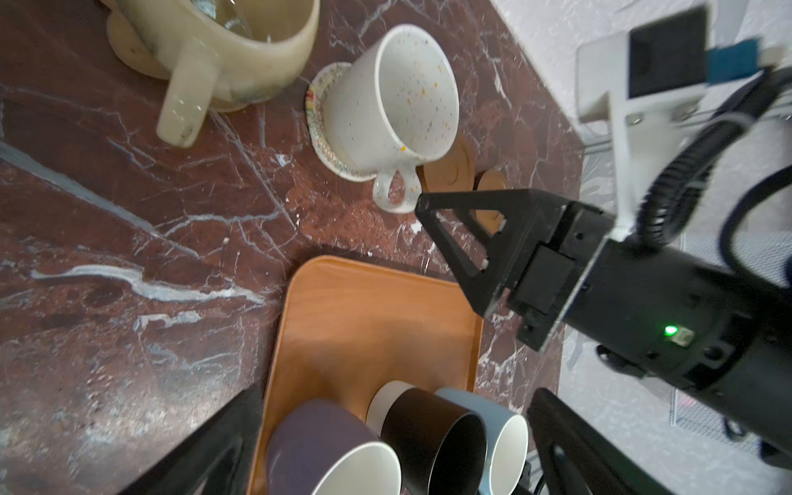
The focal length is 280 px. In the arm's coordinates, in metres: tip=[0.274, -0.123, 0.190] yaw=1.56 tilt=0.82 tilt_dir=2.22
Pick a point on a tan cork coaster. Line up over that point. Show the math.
Tan cork coaster: pixel (128, 42)
Going straight down, the gripper lands at: (250, 313)
Error right in the image ≈ -0.073 m
Error up in the image ≈ 0.171 m
Image right, in the arm's axes = (cos(yaw), sin(yaw)) = (cos(1.56), sin(1.56)) = (0.011, 1.000)
Image up, in the arm's axes = (-sin(yaw), cos(yaw)) = (-1.000, 0.011)
Move = error right · image right + error up · image up = -0.073 · (0.011, 1.000) + 0.171 · (-1.000, 0.011) = (-0.172, -0.071) m
Goal = tip + move = (0.274, -0.123) + (-0.172, -0.071) = (0.102, -0.194) m
Distance to move = √((-0.172)² + (-0.071)²) = 0.186 m
Lined up already (within 0.02 m)? 0.186 ≥ 0.02, so no
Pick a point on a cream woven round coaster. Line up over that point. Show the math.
Cream woven round coaster: pixel (319, 133)
Going straight down, the gripper lands at: (250, 313)
Error right in the image ≈ 0.055 m
Error up in the image ≈ 0.150 m
Image right, in the arm's axes = (cos(yaw), sin(yaw)) = (cos(1.56), sin(1.56)) = (0.011, 1.000)
Image up, in the arm's axes = (-sin(yaw), cos(yaw)) = (-1.000, 0.011)
Move = error right · image right + error up · image up = 0.055 · (0.011, 1.000) + 0.150 · (-1.000, 0.011) = (-0.149, 0.057) m
Goal = tip + move = (0.274, -0.123) + (-0.149, 0.057) = (0.125, -0.066) m
Distance to move = √((-0.149)² + 0.057²) = 0.160 m
Lined up already (within 0.02 m)? 0.160 ≥ 0.02, so no
